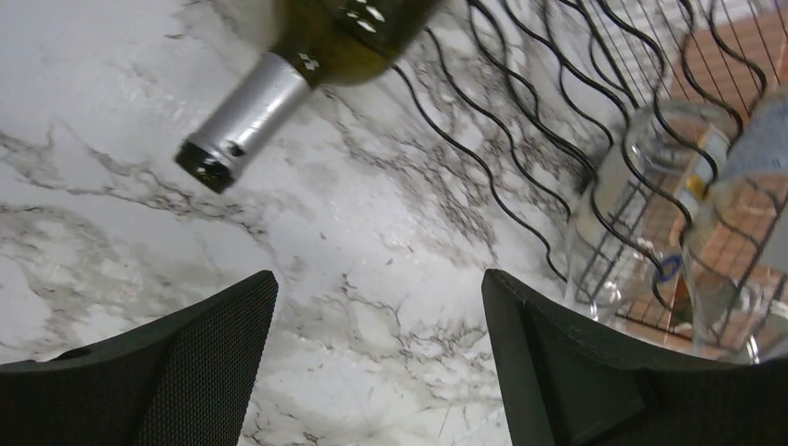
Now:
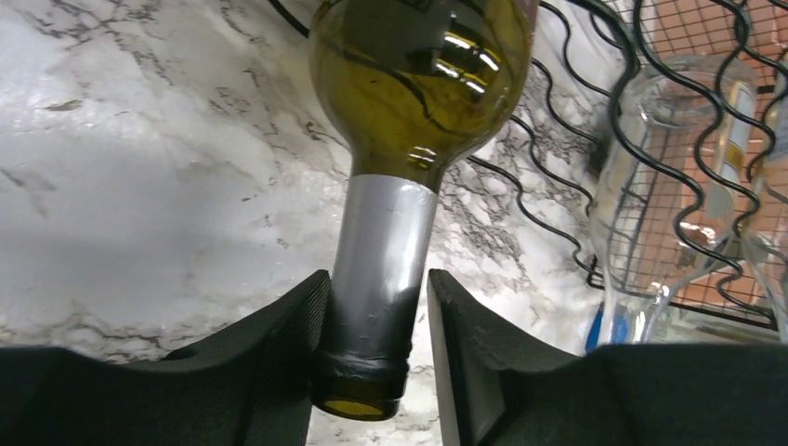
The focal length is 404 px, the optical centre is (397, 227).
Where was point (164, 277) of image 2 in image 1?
hidden
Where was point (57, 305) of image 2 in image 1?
[138, 153]
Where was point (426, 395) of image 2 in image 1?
[381, 330]
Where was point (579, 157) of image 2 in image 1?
[570, 177]
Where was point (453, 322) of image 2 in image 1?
on the gripper
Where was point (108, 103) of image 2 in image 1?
[199, 40]
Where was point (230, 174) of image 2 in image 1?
hidden
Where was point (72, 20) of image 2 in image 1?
out of view
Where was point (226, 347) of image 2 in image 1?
on the gripper
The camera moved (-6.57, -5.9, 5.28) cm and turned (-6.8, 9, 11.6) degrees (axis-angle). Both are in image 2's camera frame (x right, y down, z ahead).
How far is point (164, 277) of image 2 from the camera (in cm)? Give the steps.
Match in image 1: hidden, so can't triangulate
Depth ≈ 15.6 cm
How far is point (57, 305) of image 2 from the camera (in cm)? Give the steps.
Match in image 1: (138, 153)
Lens distortion: small
Without the rotation = (138, 153) rotated by (6.8, -9, -11.6) degrees = (13, 159)
Disparity in y = 159 − 305 = -146 px
Pixels from centre = 159 − 227 = -68 px
Depth = (focal length × move down − pixels from centre × move ahead) ÷ disparity = (404 × (-5.9) − (-68) × 5.28) ÷ (-146) = (-2383.6 − (-359.04)) ÷ (-146) = -2024.56 ÷ (-146) = 13.9 cm
